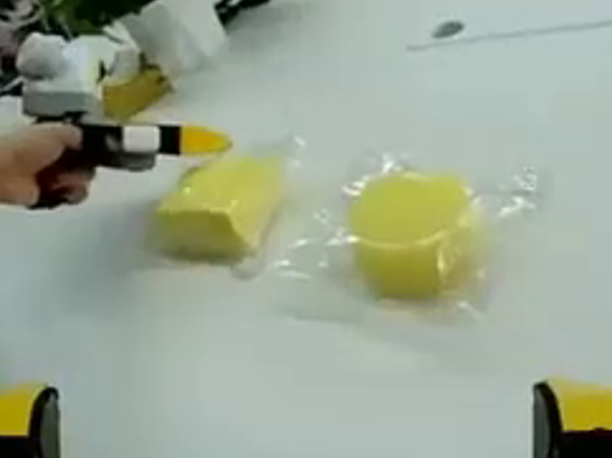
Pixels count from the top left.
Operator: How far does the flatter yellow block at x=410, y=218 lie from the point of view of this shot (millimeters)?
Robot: 296 mm.
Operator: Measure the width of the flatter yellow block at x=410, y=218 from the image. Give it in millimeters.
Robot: 71 mm.
